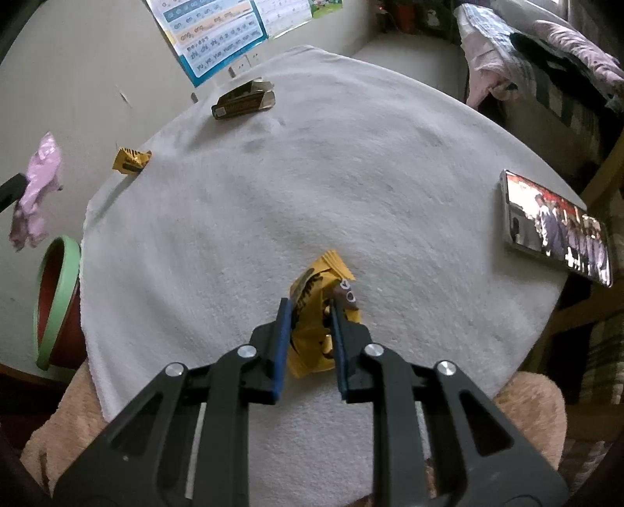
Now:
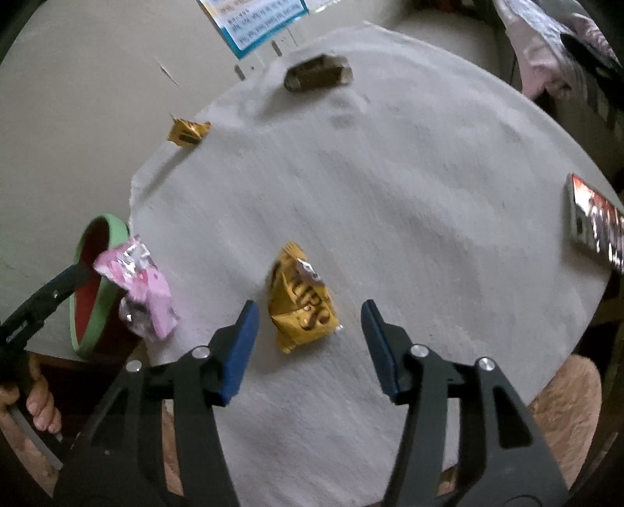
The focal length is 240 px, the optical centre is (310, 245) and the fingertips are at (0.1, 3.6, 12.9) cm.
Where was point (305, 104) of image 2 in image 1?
[227, 131]
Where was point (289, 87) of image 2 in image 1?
[216, 115]
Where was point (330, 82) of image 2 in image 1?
[252, 108]
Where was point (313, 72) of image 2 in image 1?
[238, 100]
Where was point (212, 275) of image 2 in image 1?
[135, 294]
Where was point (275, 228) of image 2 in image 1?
[183, 252]
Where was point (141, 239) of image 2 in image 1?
[88, 259]
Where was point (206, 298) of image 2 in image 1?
[130, 315]
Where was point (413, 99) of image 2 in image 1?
[326, 116]
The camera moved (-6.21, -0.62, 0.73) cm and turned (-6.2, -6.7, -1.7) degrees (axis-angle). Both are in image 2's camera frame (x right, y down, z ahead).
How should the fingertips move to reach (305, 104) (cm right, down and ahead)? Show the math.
Match in image 1: (227, 131)
Lens distortion: too large to triangulate
Depth by eye ≈ 24.6 cm
Right of the camera ≈ -0.6 cm
Down from the camera ≈ -16.6 cm
From the fingertips = (right, down, depth) - fingertips = (-0.6, -16.6, 24.6) - (0.1, 3.6, 12.9) = (-0.7, -20.2, 11.7) cm
Between the fingers? no
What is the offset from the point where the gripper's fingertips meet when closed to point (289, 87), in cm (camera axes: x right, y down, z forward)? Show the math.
Match in image 1: (216, 115)
Lens distortion: too large to triangulate
Depth by eye ≈ 25.2 cm
Right of the camera ≈ -2.6 cm
Down from the camera ≈ -19.8 cm
From the fingertips = (right, down, depth) - fingertips = (-2.6, -19.8, 25.2) - (0.1, 3.6, 12.9) = (-2.7, -23.4, 12.3) cm
Between the fingers? no
